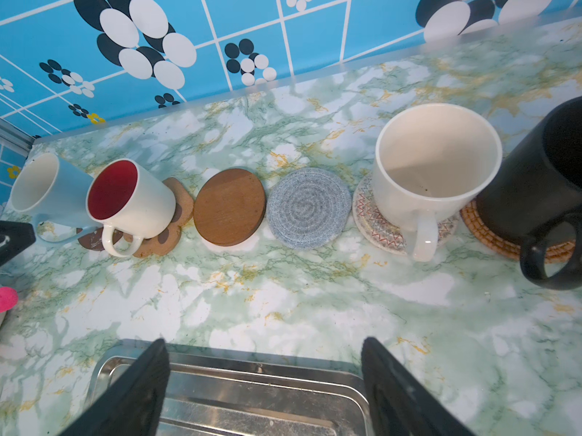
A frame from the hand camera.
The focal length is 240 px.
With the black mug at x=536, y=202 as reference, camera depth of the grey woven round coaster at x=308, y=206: farther.
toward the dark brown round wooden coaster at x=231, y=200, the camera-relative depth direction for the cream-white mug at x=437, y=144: farther
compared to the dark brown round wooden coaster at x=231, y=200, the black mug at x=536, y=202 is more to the right in this shot.
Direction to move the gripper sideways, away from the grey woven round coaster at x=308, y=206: left.
